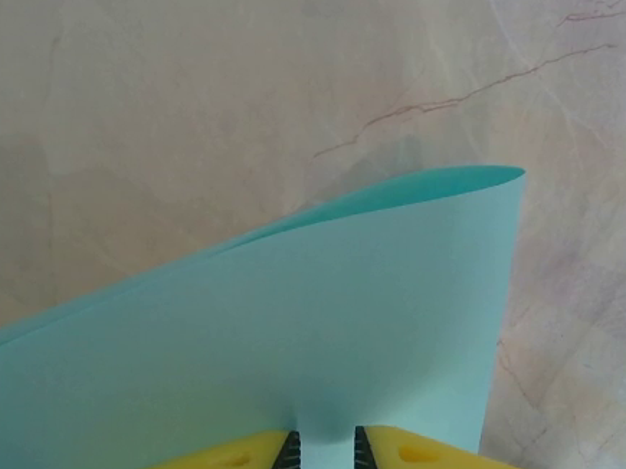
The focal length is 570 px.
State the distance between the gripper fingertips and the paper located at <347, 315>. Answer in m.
roughly 0.024 metres
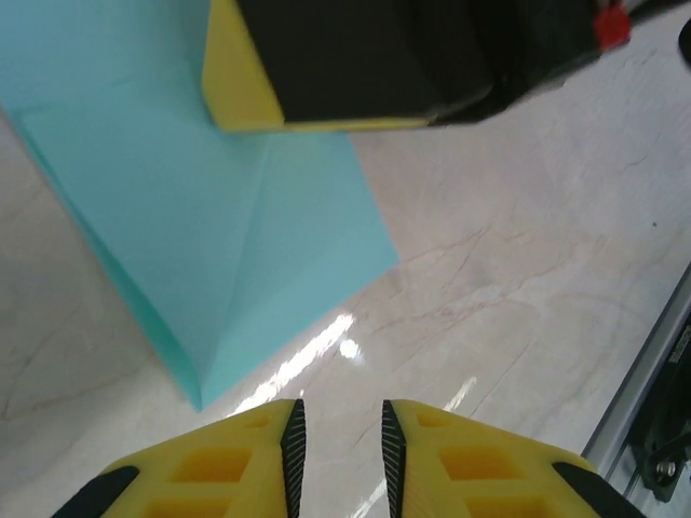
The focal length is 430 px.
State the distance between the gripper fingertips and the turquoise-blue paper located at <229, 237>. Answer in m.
roughly 0.068 metres
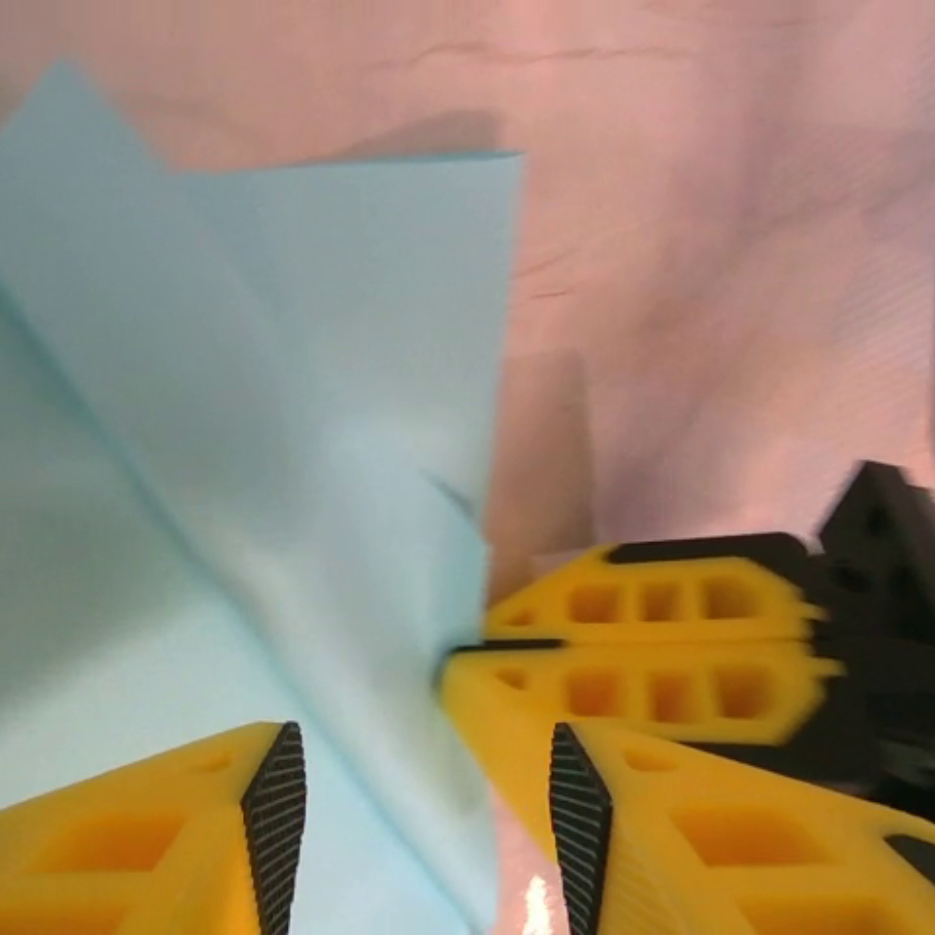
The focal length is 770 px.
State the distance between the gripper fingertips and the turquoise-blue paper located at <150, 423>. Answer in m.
roughly 0.052 metres
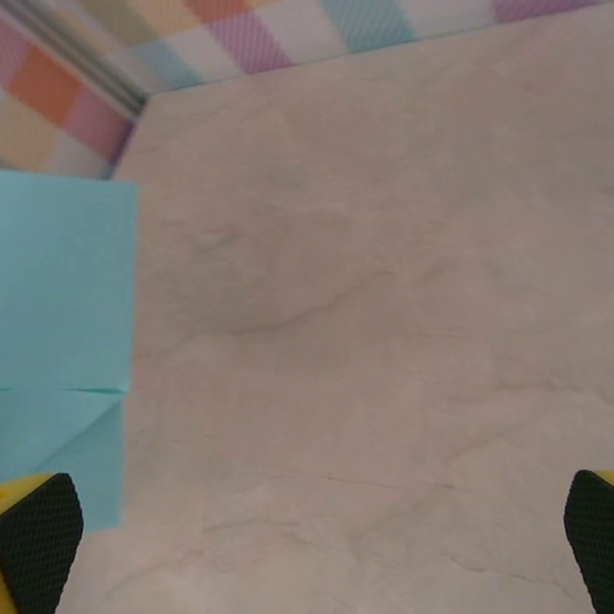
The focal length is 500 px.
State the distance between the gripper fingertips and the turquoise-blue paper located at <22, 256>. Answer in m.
roughly 0.191 metres
